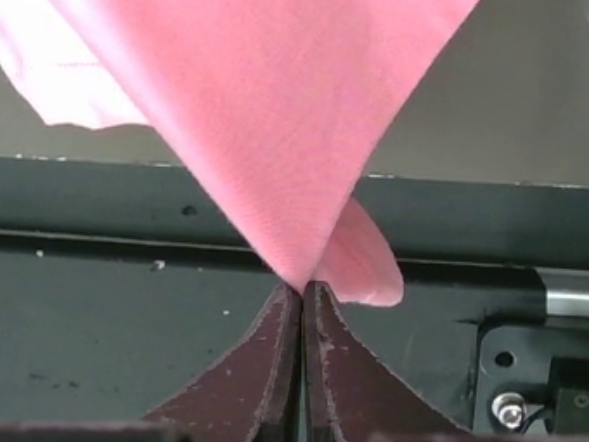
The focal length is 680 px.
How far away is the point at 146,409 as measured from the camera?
29.9 cm

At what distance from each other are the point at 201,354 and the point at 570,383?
147 mm

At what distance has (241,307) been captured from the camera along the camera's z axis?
277mm

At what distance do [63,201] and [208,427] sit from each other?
234mm

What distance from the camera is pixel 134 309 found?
11.26 inches

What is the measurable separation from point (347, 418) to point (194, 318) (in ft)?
0.689

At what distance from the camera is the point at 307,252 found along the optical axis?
15.2 centimetres

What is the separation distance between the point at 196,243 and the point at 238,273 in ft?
0.084

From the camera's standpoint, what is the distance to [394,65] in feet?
0.617

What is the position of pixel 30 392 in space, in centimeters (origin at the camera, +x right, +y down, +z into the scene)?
(-11.9, 7.7, 31.0)

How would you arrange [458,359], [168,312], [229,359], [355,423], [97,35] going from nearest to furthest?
[355,423] → [229,359] → [97,35] → [458,359] → [168,312]

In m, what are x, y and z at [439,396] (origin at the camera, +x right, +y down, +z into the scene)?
(0.057, 0.069, 0.268)

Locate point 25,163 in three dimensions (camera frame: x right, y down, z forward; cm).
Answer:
(-11.1, -2.4, 28.4)

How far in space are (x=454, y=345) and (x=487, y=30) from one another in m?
0.118

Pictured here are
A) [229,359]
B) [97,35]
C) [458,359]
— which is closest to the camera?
[229,359]

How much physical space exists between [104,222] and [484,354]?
0.164m

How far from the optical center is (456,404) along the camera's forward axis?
26.8 centimetres

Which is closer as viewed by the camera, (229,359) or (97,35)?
(229,359)

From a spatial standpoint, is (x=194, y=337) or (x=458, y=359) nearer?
(x=458, y=359)

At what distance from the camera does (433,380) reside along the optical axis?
0.875 ft

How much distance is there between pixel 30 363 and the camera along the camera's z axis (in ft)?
1.000

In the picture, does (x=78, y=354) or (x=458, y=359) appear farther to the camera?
(x=78, y=354)

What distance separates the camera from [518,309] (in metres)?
0.253
